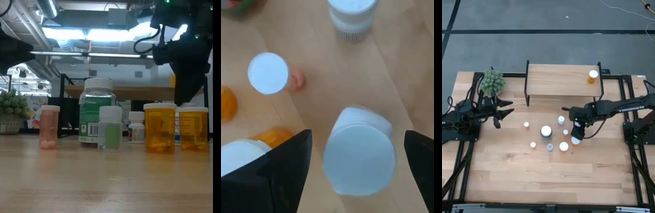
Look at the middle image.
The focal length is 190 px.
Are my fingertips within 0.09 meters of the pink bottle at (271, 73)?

Yes.

